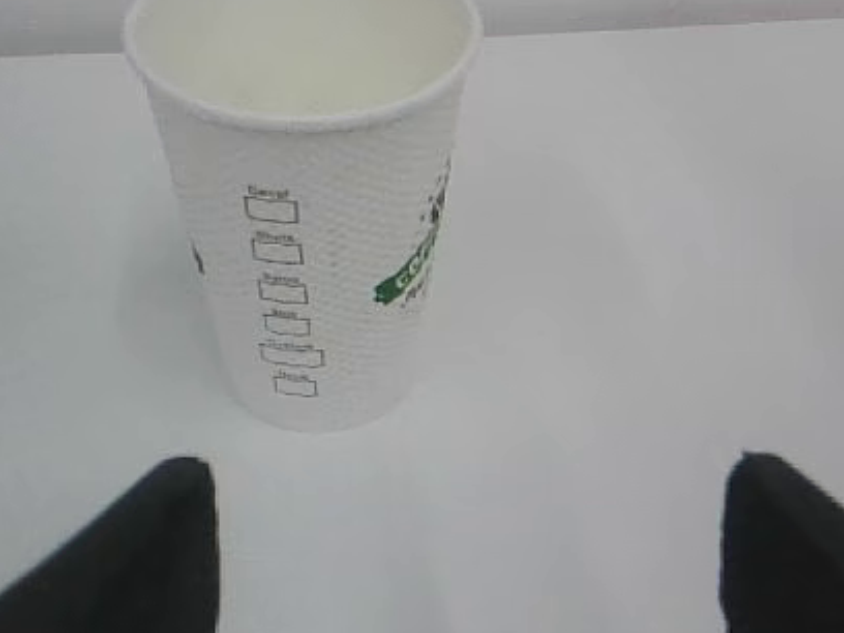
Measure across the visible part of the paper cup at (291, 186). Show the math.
Actual size ≈ 6.9 cm
Edge pixels: (184, 221), (452, 136)
Size in pixels = √((452 − 184)² + (221 − 136)²) = 281 px
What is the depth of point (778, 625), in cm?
10.0
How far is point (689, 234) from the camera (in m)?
0.38
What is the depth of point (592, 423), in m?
0.30
